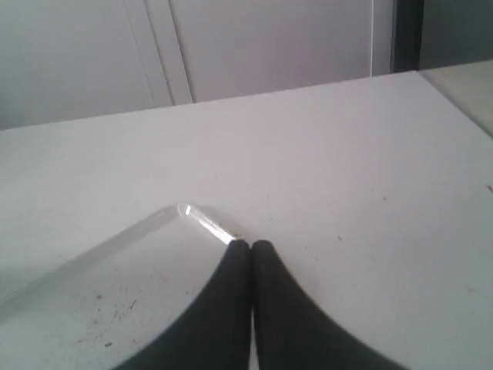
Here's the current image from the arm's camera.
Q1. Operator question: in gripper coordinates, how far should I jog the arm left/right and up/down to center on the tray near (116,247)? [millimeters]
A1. Left: 132 millimetres, then down: 147 millimetres

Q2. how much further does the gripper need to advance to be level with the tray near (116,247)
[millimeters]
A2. 249 millimetres

